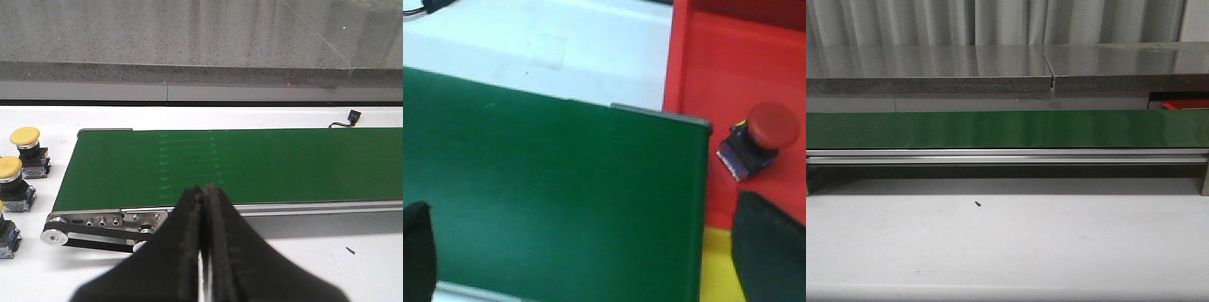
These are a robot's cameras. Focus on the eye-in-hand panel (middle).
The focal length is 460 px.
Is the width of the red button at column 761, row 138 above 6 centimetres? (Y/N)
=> N
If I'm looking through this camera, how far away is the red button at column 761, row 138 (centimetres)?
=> 34.2 centimetres
